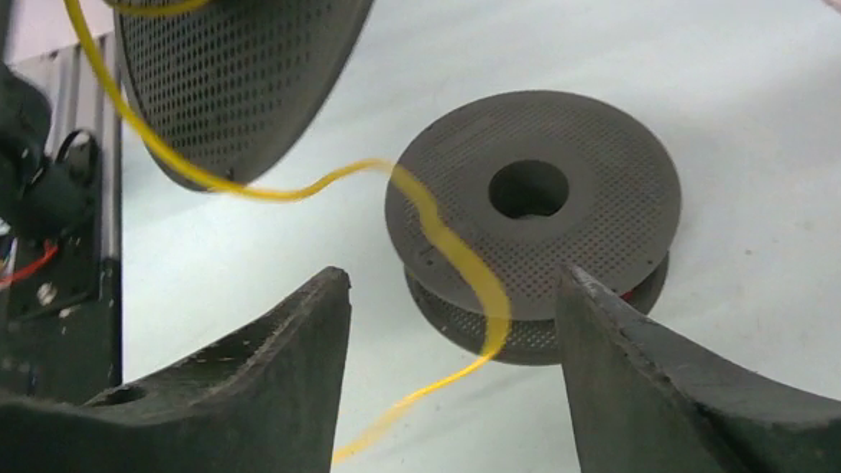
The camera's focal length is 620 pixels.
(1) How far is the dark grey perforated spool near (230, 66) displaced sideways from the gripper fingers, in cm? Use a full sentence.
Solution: Compared with the fingertips, the dark grey perforated spool near (230, 66) sits off to the side by 5.7 cm to the left.
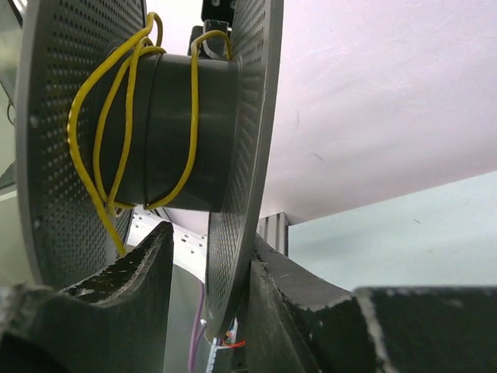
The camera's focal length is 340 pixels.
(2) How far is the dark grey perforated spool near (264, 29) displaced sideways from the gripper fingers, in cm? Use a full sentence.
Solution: Compared with the fingertips, the dark grey perforated spool near (264, 29) sits off to the side by 1.8 cm to the right.
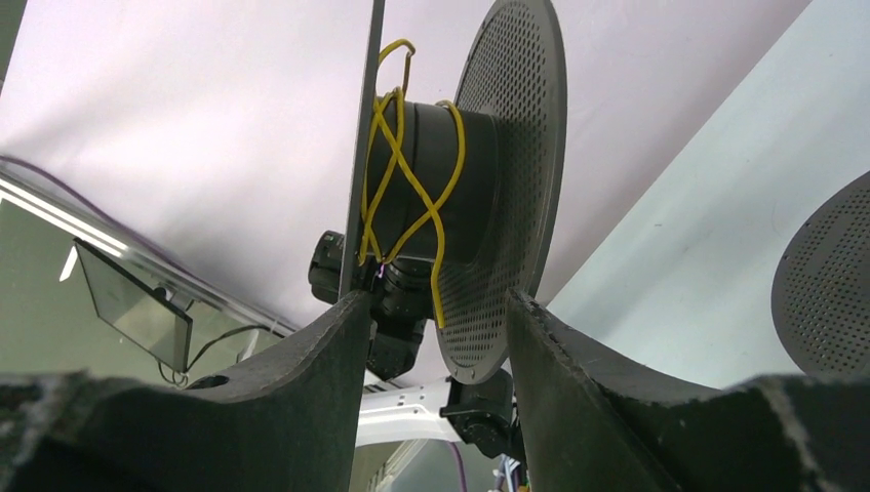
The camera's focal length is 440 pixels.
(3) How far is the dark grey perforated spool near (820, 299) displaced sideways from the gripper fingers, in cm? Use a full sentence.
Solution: Compared with the fingertips, the dark grey perforated spool near (820, 299) sits off to the side by 26.0 cm to the right.
